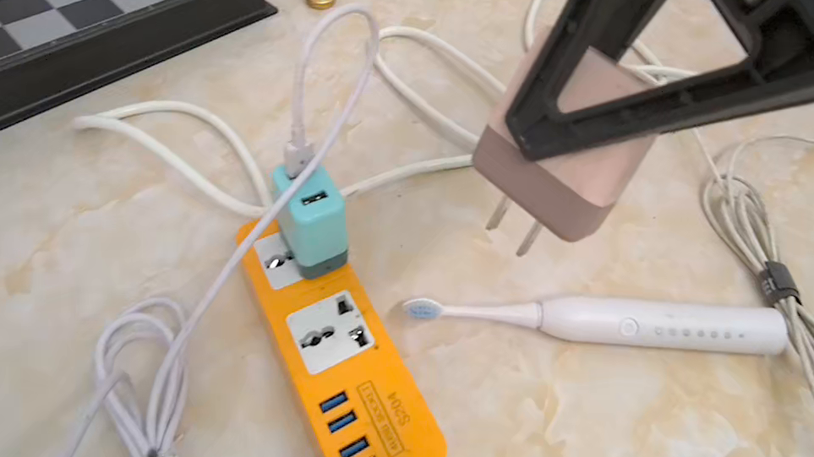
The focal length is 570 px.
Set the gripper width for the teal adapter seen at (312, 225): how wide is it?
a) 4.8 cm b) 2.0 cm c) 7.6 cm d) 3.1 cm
d
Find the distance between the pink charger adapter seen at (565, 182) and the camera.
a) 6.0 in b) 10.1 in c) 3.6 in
a
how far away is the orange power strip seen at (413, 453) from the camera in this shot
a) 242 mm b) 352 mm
a
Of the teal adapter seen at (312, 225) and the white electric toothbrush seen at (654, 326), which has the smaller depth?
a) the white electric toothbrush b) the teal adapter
b
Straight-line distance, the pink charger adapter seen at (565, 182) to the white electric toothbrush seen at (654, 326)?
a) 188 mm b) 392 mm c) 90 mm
a
